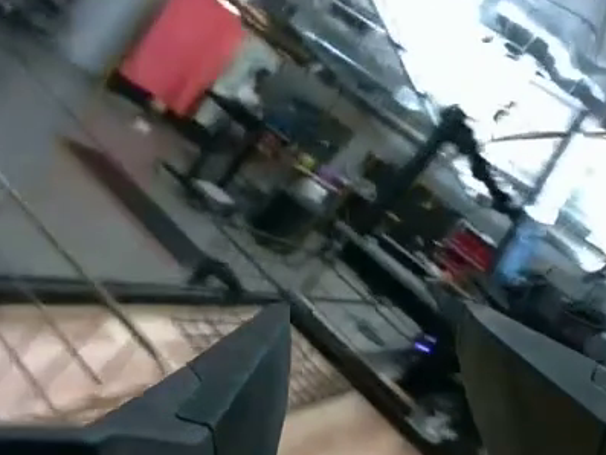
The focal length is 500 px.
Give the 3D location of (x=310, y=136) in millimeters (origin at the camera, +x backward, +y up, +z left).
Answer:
(-4412, 804, -74)

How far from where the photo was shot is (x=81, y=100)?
445.6 centimetres

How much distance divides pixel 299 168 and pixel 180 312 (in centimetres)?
390.3

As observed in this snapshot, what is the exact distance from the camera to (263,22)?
15.024ft

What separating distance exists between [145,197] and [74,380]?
11.528 ft

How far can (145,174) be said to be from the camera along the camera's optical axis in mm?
4136

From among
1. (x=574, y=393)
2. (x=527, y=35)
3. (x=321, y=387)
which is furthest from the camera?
(x=527, y=35)

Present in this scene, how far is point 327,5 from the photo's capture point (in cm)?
442.0

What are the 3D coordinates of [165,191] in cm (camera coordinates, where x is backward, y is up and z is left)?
(-409.2, 28.9, 111.0)

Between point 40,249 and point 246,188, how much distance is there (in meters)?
2.355

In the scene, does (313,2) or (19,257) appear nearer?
(19,257)

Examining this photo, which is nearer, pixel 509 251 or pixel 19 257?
pixel 509 251

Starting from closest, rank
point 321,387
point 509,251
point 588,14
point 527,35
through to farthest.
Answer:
1. point 321,387
2. point 509,251
3. point 588,14
4. point 527,35

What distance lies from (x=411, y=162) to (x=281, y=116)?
3.381 metres

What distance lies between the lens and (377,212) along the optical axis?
122.5 centimetres

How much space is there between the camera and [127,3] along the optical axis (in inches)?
187.69

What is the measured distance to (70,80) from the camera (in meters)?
4.565

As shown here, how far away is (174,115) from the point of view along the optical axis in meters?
4.800

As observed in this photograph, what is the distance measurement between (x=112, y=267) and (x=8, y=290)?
7.178 feet

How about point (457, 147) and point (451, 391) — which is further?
point (457, 147)

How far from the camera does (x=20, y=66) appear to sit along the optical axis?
4.347m

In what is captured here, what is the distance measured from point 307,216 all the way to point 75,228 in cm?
183.8

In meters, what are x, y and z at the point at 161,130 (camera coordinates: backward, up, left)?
(-4.607, 0.883, 1.289)
